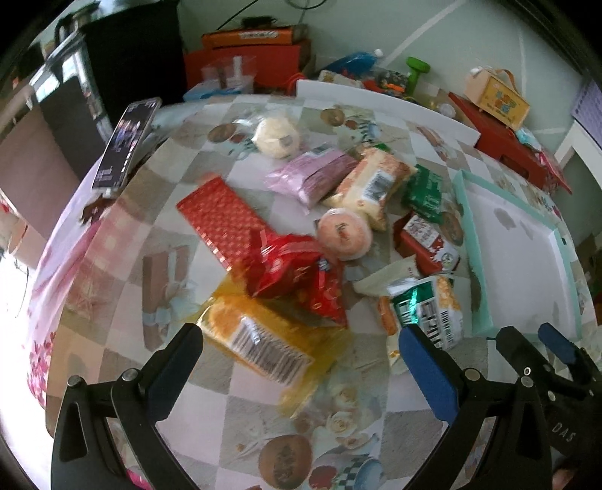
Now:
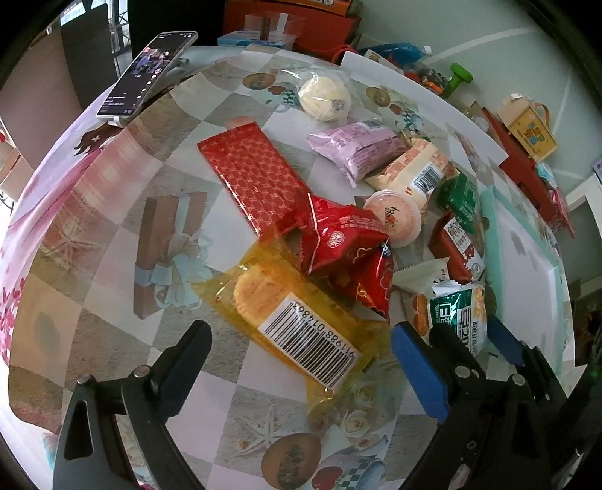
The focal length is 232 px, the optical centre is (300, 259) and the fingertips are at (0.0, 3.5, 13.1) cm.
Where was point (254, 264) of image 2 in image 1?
[220, 296]
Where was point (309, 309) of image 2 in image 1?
[260, 325]
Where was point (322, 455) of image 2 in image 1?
[313, 455]
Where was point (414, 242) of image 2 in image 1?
[377, 248]
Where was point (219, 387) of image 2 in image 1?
[214, 399]
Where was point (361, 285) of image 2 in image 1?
[315, 299]
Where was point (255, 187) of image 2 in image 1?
[224, 234]
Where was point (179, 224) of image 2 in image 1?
[171, 274]
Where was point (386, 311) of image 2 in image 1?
[340, 318]
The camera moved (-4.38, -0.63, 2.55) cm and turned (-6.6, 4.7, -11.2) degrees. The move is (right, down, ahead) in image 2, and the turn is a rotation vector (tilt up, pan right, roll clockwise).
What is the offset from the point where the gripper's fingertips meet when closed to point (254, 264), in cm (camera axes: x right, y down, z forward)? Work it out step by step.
Match in image 1: (220, 296)
Lens distortion: too large to triangulate
Depth ~ 11.4 cm
Right of the camera = (x - centre x) * depth / focal length = (254 - 300) * 11.4 / 232 = -2.3 cm
Down from the camera = (y - centre y) * depth / focal length = (264 - 259) * 11.4 / 232 = 0.2 cm
From the fingertips = (right, down, depth) - fingertips = (-2.3, 0.2, 11.4) - (0.0, 3.5, 13.1) = (-2.3, -3.3, -1.7) cm
Would closing now pinch that exact spot? no
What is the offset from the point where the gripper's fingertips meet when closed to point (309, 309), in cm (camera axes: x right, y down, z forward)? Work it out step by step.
Match in image 1: (260, 325)
Lens distortion: small
With the camera's turn undone = (260, 325) rotated by (6.6, -4.7, 11.2) degrees = (232, 287)
Disparity in x = 232 - 309 = -77 px
Pixels from centre = 232 - 300 = -68 px
Depth = (focal length * move right - pixels from centre * move ahead) / disparity = (232 * (-4.38) - (-68) * 2.55) / (-77) = (-1016.16 - (-173.4)) / (-77) = -842.76 / (-77) = 10.9 cm
Right of the camera = (x - centre x) * depth / focal length = (309 - 300) * 10.9 / 232 = 0.4 cm
Down from the camera = (y - centre y) * depth / focal length = (309 - 259) * 10.9 / 232 = 2.3 cm
From the fingertips = (right, down, depth) - fingertips = (0.4, 2.3, 10.9) - (0.0, 3.5, 13.1) = (0.4, -1.2, -2.2) cm
Would closing now pinch that exact spot? maybe
